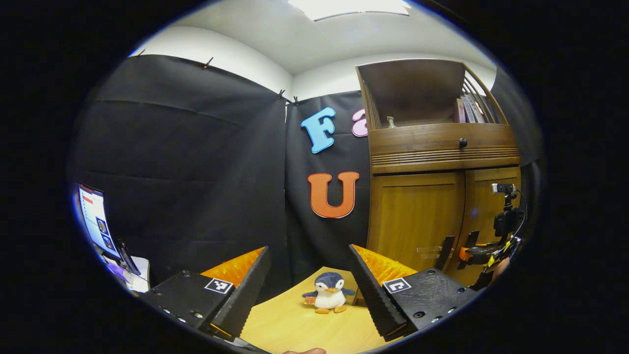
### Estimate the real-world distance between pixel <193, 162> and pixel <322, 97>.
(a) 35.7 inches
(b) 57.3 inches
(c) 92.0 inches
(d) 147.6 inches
a

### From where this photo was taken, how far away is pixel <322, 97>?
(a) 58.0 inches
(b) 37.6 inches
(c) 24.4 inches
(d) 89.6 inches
b

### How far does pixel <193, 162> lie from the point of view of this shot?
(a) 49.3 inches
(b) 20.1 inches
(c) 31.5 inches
b

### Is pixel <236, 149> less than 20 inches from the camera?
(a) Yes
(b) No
b

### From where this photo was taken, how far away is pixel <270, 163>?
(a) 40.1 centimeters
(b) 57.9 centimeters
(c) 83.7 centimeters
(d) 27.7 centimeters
c

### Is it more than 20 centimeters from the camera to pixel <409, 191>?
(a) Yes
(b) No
a

